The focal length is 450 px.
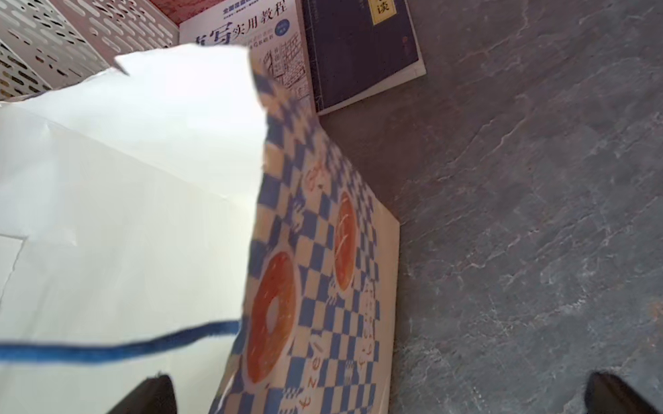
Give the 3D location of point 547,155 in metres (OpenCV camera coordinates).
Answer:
(0.195, -0.044, 0.387)

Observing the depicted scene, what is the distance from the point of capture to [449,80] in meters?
0.45

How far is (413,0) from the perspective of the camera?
497 millimetres

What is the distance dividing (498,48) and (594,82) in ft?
0.32

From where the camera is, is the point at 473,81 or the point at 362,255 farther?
the point at 473,81

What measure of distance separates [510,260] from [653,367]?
4.66 inches

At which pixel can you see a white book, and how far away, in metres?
(244, 25), 0.584 metres

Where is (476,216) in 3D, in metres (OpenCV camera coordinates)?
(0.132, 0.006, 0.401)

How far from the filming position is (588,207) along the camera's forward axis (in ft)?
1.19

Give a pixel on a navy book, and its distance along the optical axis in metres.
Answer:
(363, 31), 0.501 metres

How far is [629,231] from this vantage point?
1.131ft

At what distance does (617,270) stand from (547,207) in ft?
0.23

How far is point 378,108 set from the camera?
1.564ft

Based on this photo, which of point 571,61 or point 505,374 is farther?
point 571,61

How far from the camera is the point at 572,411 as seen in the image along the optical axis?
33.5 centimetres

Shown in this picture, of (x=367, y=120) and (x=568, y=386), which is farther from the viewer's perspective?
(x=367, y=120)

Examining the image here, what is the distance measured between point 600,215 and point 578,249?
0.03 m

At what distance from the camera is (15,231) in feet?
0.99

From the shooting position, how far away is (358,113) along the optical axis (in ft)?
1.60
